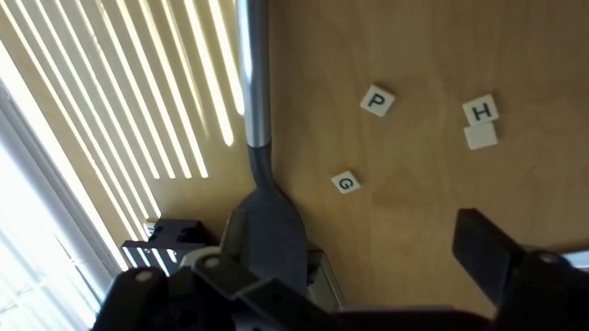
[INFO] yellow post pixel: Yellow post not found.
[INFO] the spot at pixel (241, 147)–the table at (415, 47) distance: 16.1 cm.
